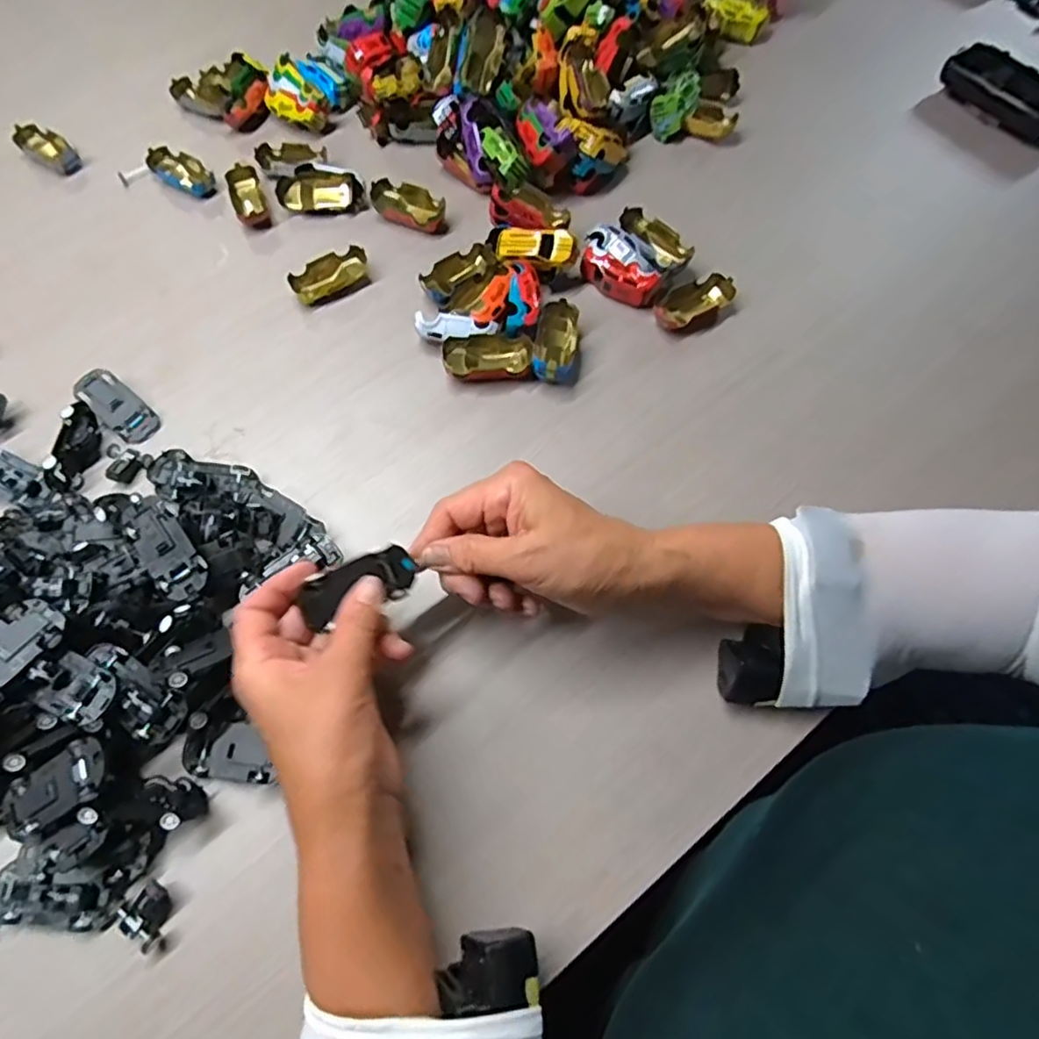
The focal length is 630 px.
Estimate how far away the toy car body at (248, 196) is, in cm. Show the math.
Edges: (235, 163), (259, 230)
Physical size ~ 6.2 cm
Size in the image = sqrt((259 - 235)**2 + (230 - 163)**2) = 71 px
Distance = focal length * physical size / size in the image = 630 * 6.2 / 71 = 55.0 cm
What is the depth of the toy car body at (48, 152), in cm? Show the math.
Edges: (13, 130), (83, 167)
Physical size ~ 7.2 cm
Size in the image = sqrt((83 - 13)**2 + (167 - 130)**2) = 79 px
Distance = focal length * physical size / size in the image = 630 * 7.2 / 79 = 57.4 cm
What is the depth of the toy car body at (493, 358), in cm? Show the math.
Edges: (442, 360), (532, 356)
Physical size ~ 6.6 cm
Size in the image = sqrt((532 - 442)**2 + (360 - 356)**2) = 90 px
Distance = focal length * physical size / size in the image = 630 * 6.6 / 90 = 46.2 cm
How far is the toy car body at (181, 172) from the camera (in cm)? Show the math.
Edges: (146, 155), (217, 187)
Physical size ~ 6.9 cm
Size in the image = sqrt((217 - 146)**2 + (187 - 155)**2) = 78 px
Distance = focal length * physical size / size in the image = 630 * 6.9 / 78 = 55.7 cm
